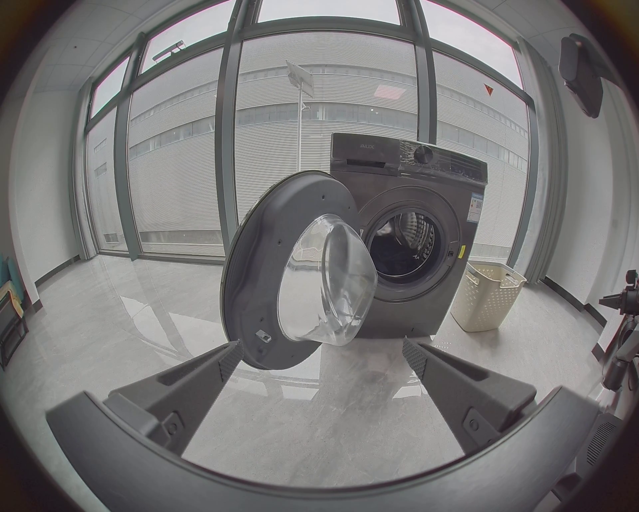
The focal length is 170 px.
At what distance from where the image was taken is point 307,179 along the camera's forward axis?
0.273 metres

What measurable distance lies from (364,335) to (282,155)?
1.279 m

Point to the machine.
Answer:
[409, 234]

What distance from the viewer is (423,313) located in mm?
687

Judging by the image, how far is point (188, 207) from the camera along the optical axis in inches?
52.16

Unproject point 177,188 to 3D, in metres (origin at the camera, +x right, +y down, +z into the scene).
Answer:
(-1.297, -0.617, 1.249)

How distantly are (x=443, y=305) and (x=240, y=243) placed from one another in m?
0.842

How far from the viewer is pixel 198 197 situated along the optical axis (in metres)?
1.283

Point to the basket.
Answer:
[487,295]

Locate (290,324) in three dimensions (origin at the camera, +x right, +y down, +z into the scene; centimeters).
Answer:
(-5.0, 12.0, 28.8)

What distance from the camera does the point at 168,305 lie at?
2.901 ft

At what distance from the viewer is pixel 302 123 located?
1052 millimetres

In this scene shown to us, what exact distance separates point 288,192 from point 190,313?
1.037m

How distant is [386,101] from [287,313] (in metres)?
1.488

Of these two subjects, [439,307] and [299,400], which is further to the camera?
[439,307]

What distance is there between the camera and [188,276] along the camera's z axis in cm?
124.5

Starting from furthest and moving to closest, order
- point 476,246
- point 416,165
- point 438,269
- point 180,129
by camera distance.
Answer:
point 476,246 > point 180,129 > point 438,269 > point 416,165

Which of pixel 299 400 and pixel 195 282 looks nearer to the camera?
pixel 299 400

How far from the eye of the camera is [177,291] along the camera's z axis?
1.034m
